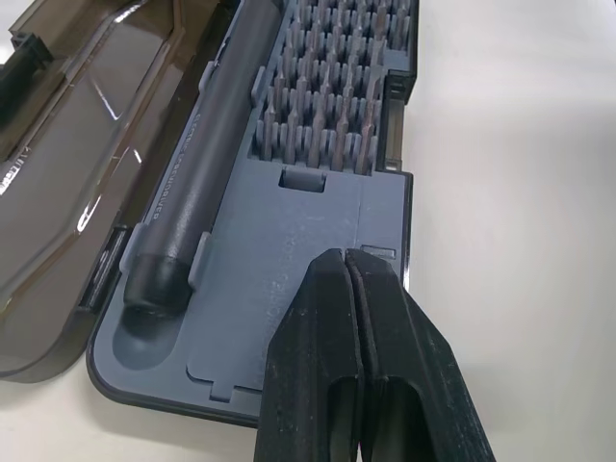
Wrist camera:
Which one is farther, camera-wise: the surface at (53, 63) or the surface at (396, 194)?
surface at (53, 63)
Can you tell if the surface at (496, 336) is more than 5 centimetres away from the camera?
Yes
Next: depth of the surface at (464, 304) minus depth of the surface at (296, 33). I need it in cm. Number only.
-3.4
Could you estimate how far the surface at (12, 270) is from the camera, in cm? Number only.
11.5
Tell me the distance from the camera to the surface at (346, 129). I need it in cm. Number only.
13.2
